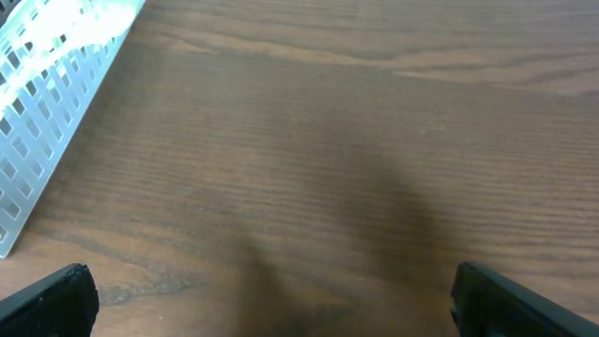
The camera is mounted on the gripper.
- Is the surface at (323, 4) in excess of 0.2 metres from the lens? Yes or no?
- Yes
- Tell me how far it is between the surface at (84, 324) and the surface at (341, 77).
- 24.6 centimetres
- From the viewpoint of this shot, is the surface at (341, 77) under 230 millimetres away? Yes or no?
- No
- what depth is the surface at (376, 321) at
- 19.8 centimetres
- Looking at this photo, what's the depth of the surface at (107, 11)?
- 25.0 centimetres
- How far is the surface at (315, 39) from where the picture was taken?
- 31.7 centimetres
